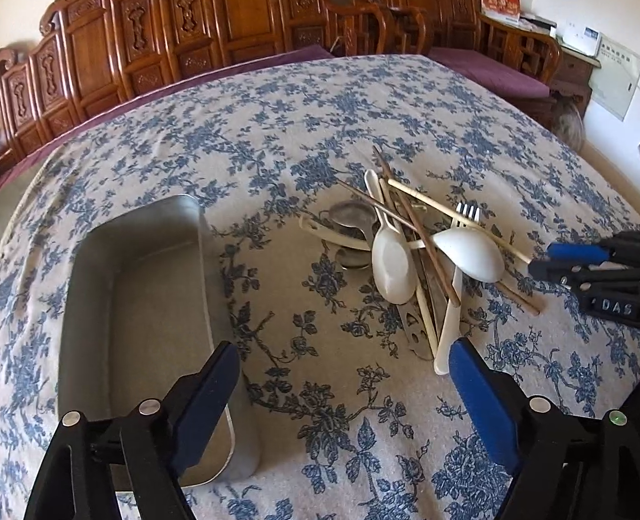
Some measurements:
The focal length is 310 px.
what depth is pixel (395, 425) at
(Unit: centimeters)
16.2 centimetres
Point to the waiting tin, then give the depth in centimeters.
(141, 301), 23.0 centimetres
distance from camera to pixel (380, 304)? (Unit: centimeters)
21.7 centimetres
